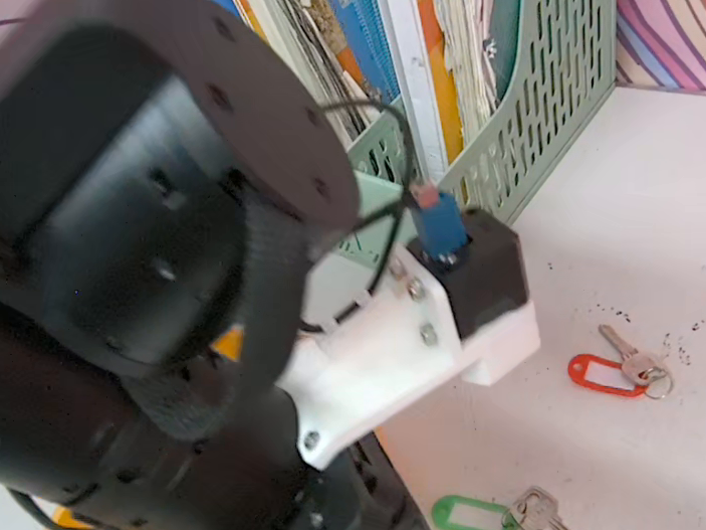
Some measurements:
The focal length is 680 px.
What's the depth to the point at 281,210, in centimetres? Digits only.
14

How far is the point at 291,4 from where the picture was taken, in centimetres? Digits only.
48

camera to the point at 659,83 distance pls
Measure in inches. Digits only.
23

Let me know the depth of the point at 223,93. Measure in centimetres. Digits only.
15

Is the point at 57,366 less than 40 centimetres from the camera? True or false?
true

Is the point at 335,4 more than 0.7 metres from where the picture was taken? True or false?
false

